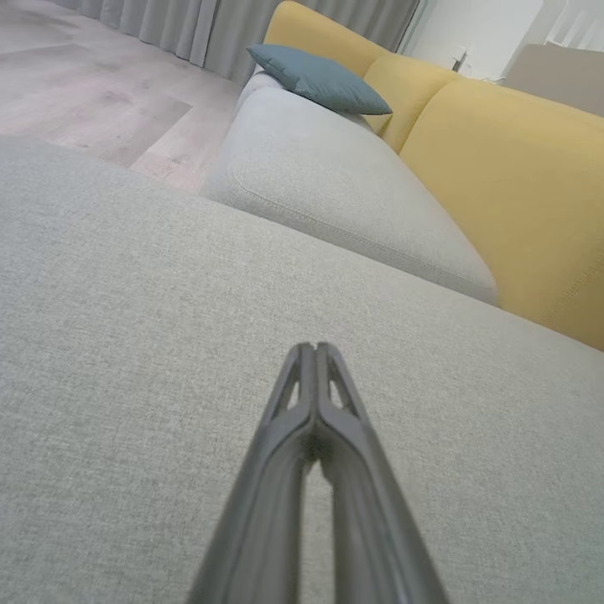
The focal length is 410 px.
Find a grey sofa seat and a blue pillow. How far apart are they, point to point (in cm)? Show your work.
Grey sofa seat: at (46, 313), depth ≈ 22.1 cm
Blue pillow: at (310, 74), depth ≈ 155.9 cm
Offset across the image ≈ 94.9 cm
Depth offset = 155.9 − 22.1 = 133.8 cm
Straight-line distance = √(offset across the image² + depth offset²) = √(94.9² + 133.8²) = 164.0 cm
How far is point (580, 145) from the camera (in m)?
0.769
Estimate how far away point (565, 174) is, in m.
0.768
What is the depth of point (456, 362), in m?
0.349
